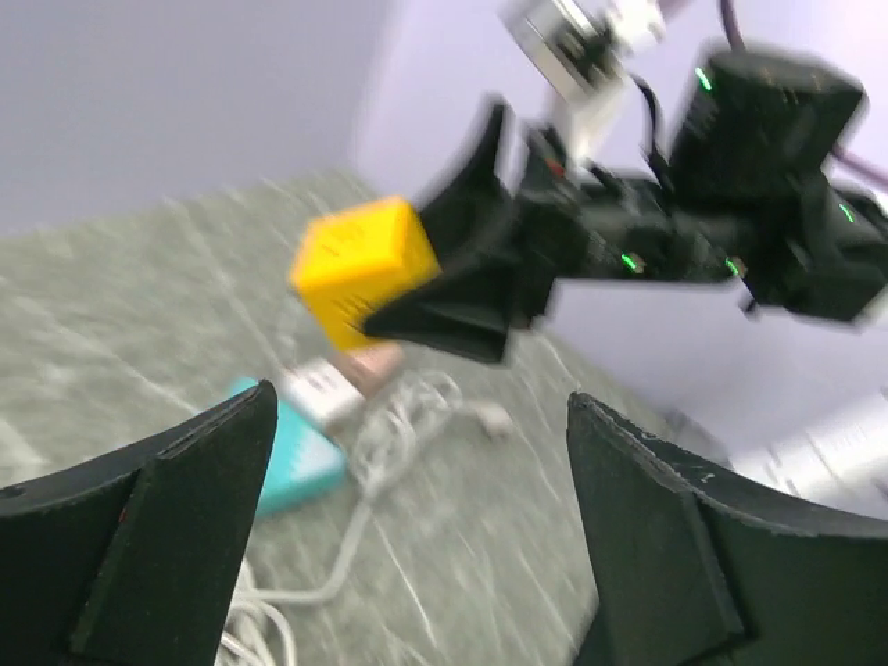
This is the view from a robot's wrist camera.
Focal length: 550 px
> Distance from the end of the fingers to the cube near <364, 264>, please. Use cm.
approx. 13.6 centimetres
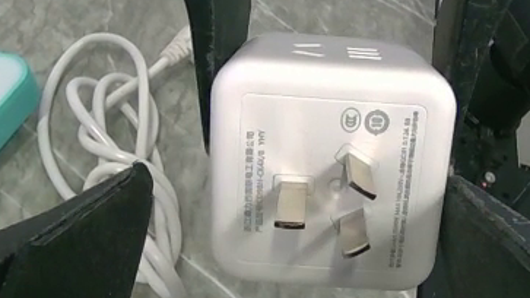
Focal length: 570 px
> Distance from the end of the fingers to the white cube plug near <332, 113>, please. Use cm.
approx. 2.9 centimetres
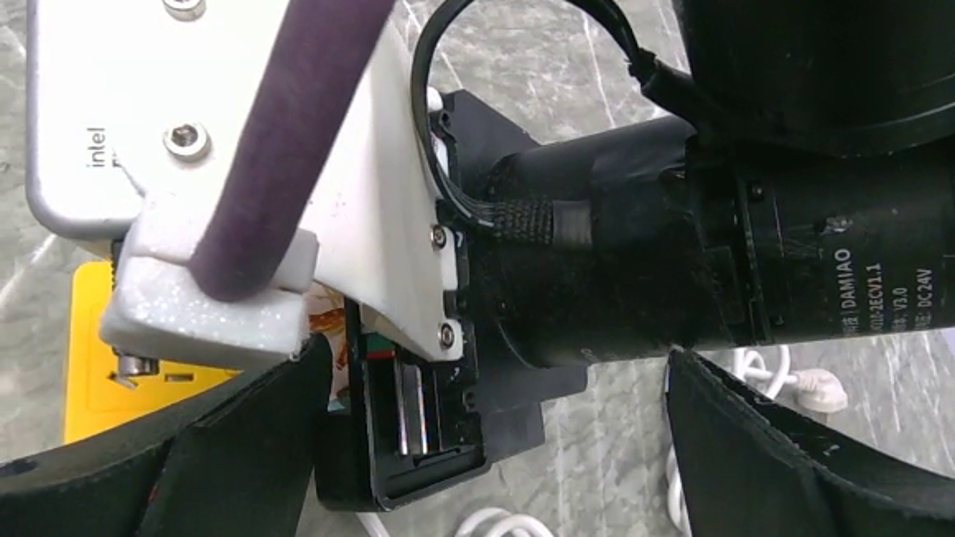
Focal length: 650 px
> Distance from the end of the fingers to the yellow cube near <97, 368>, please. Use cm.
approx. 11.7 centimetres
